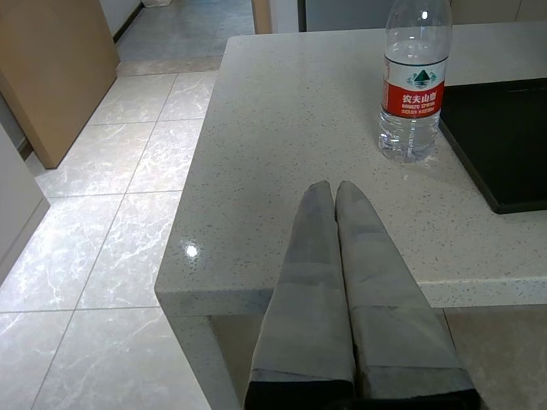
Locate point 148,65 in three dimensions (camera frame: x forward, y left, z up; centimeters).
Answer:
(324.2, 93.0, 104.2)

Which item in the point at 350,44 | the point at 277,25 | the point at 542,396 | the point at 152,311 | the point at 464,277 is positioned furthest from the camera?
the point at 277,25

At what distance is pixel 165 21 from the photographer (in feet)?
13.740

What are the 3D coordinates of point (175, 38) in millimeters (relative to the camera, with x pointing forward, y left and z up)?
(3809, 853, 1467)

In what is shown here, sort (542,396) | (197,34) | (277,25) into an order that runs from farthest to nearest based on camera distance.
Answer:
(197,34) > (277,25) > (542,396)

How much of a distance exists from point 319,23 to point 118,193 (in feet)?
4.073

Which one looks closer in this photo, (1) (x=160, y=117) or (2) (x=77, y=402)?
(2) (x=77, y=402)

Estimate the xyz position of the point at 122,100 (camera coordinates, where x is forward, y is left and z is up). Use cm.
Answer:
(284.3, 98.6, 68.6)

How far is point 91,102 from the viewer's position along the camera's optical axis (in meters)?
2.719

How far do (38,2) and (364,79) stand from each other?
2167 millimetres

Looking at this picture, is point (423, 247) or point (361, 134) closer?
point (423, 247)

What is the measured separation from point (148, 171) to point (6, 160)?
609mm

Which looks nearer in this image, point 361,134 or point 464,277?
point 464,277

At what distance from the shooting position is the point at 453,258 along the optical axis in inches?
15.10

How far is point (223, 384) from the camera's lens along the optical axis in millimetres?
486

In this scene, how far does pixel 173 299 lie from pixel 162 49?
358.8 centimetres

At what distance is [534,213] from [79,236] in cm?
176.4

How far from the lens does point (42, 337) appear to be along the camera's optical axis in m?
1.438

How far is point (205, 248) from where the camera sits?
41.7 centimetres

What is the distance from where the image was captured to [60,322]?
147.6cm

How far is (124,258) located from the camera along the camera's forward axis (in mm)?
1691

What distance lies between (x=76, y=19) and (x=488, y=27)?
251.5cm

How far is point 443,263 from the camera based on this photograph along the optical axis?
0.381 m
